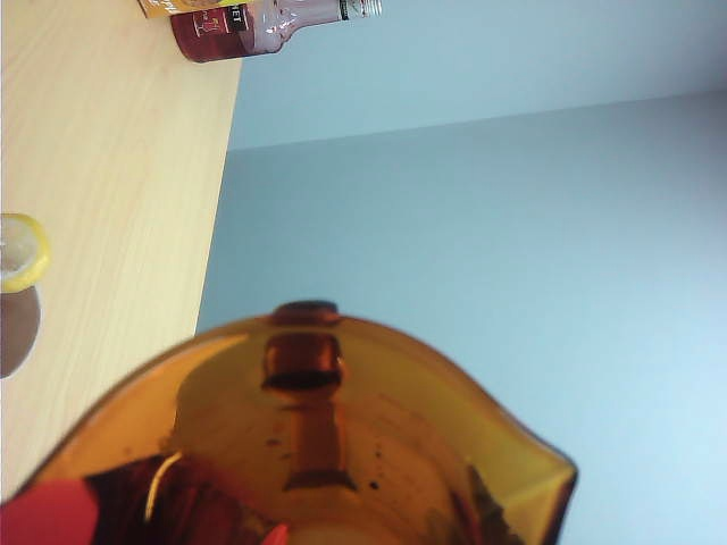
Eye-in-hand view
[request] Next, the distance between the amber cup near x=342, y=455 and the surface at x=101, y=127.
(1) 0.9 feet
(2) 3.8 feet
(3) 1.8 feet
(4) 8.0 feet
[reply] 3
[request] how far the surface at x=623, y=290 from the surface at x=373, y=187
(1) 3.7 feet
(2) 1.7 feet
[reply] 1
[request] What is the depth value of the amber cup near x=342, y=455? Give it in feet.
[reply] 0.3 feet
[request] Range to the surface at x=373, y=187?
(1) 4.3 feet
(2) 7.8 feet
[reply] 2
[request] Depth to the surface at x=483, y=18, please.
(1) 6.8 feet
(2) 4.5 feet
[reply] 1
